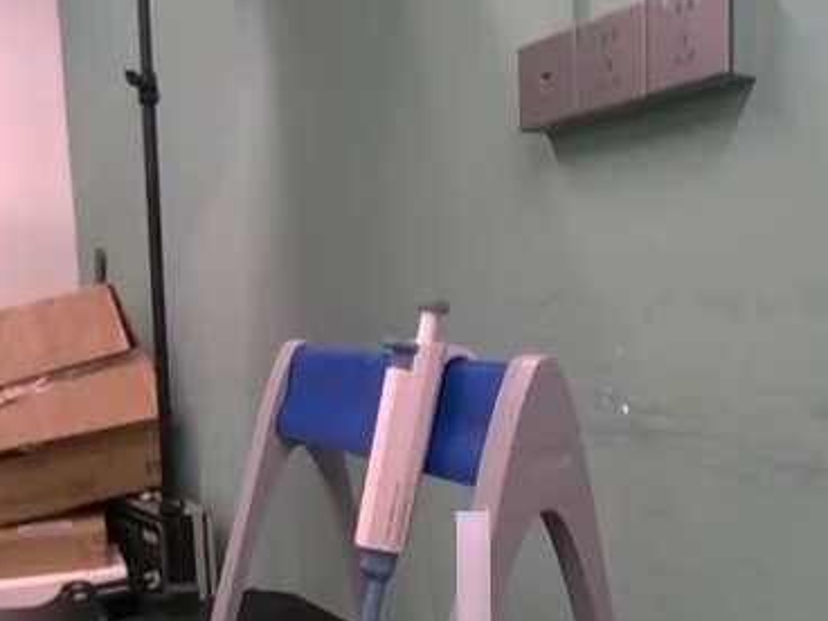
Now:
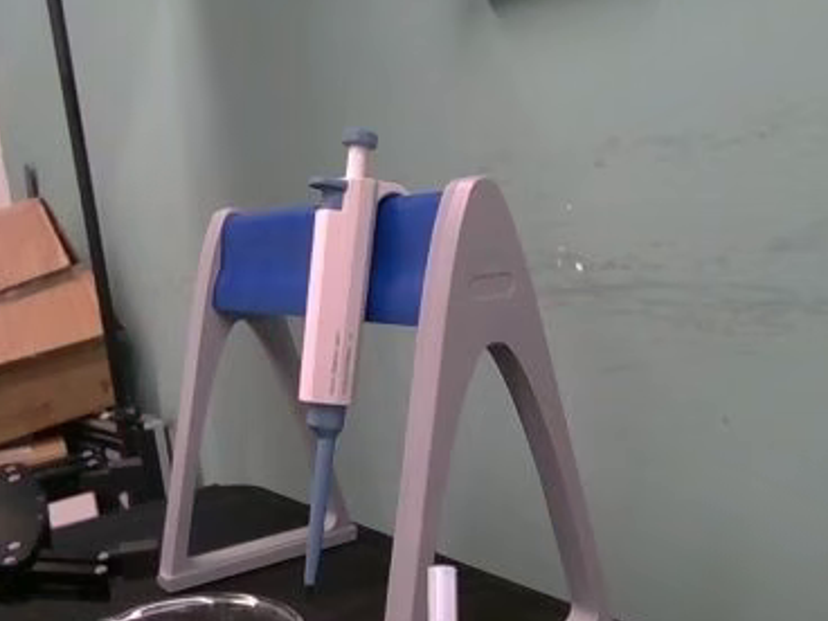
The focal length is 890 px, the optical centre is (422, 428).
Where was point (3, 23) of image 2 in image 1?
[92, 119]
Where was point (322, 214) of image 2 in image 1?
[392, 373]
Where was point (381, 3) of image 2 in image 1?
[452, 144]
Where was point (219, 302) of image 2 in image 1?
[282, 429]
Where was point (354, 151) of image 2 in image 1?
[427, 316]
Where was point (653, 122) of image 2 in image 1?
[705, 283]
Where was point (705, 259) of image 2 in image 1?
[748, 417]
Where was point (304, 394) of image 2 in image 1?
[361, 539]
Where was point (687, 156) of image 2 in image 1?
[736, 318]
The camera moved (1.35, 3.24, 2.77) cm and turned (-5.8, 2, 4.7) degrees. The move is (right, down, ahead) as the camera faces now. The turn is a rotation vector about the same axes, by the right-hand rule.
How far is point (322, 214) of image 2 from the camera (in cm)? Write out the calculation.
Match in image 1: (392, 373)
Lens distortion: small
Without the rotation = (392, 373) rotated by (5.8, -2, -4.7) degrees = (352, 286)
Parallax in y = 286 - 214 = 72 px
Pixels from centre = 286 - 428 = -142 px
Depth = (focal length · move down - pixels from centre · move ahead) / parallax = (890 · 3.24 - (-142) · 2.77) / 72 = (2883.6 - (-393.34)) / 72 = 3276.94 / 72 = 45.5 cm
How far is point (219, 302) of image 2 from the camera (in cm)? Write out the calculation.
Match in image 1: (282, 429)
Lens distortion: small
Without the rotation = (282, 429) rotated by (5.8, -2, -4.7) degrees = (246, 351)
Parallax in y = 351 - 302 = 49 px
Pixels from centre = 351 - 428 = -77 px
Depth = (focal length · move down - pixels from centre · move ahead) / parallax = (890 · 3.24 - (-77) · 2.77) / 49 = (2883.6 - (-213.29)) / 49 = 3096.89 / 49 = 63.2 cm
